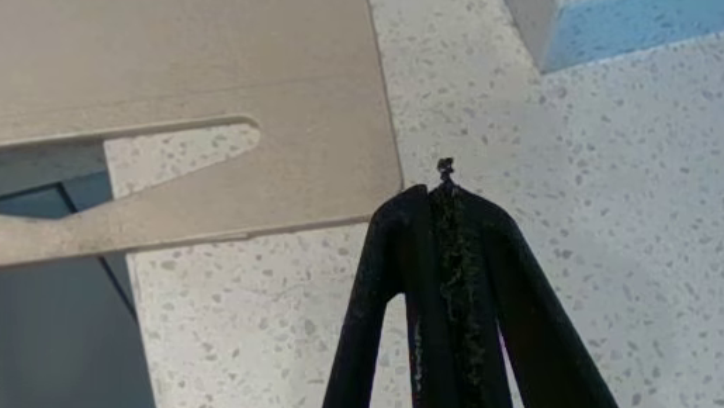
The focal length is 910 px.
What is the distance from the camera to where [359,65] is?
35.8cm

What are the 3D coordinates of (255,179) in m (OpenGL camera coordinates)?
(-0.039, 0.009, -0.335)

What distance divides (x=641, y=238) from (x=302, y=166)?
12.6 centimetres

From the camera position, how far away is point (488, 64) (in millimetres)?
362

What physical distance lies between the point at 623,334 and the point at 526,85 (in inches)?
4.13

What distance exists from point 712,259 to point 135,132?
21.7 centimetres

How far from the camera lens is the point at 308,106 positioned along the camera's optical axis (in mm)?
349

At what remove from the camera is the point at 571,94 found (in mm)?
357

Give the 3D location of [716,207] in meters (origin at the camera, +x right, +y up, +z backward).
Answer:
(0.130, -0.002, -0.336)

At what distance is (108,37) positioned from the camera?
1.185 ft

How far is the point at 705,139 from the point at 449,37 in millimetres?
106

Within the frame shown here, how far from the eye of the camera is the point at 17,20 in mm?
364

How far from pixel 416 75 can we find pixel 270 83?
0.057 m

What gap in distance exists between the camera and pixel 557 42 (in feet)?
1.126

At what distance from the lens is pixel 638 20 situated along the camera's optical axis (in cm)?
34.6

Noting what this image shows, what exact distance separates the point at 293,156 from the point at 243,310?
0.062m

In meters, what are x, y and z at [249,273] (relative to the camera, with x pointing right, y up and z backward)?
(-0.040, -0.025, -0.320)

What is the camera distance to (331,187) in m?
0.333
